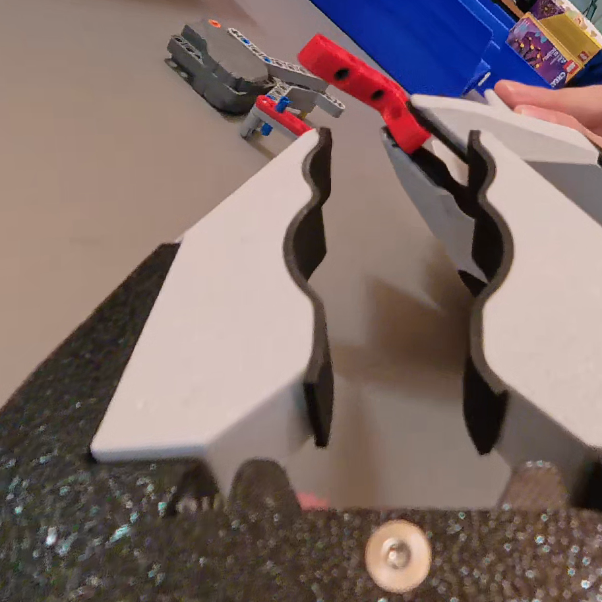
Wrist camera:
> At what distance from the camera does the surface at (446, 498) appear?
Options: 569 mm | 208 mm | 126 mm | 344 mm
208 mm
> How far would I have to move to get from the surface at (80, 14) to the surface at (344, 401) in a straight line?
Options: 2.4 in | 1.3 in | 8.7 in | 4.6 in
8.7 in
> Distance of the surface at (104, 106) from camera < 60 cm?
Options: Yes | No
Yes
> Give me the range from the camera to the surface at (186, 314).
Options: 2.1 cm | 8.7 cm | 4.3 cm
8.7 cm
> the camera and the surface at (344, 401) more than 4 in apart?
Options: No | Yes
Yes
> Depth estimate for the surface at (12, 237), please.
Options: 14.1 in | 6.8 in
6.8 in
